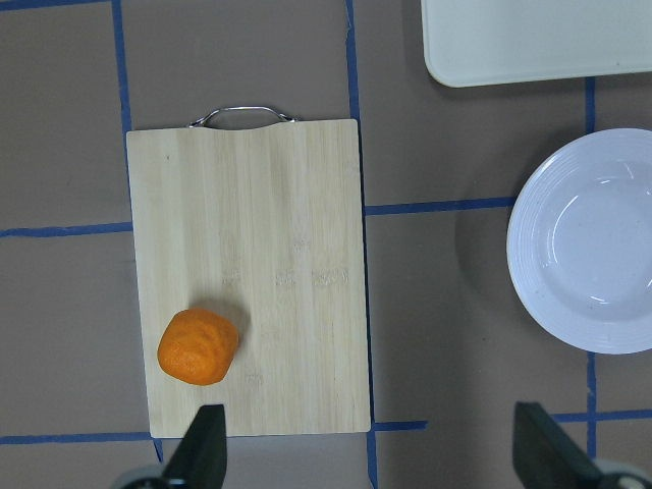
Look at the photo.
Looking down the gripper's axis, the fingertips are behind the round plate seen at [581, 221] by 0.341 meters.
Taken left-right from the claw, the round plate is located 0.248 meters right.
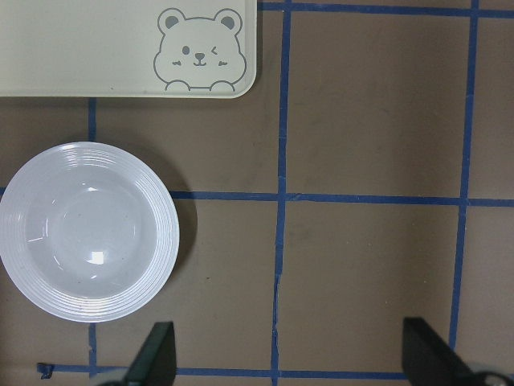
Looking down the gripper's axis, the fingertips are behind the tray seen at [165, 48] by 0.334 meters.
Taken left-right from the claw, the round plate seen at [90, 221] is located 0.231 meters left.
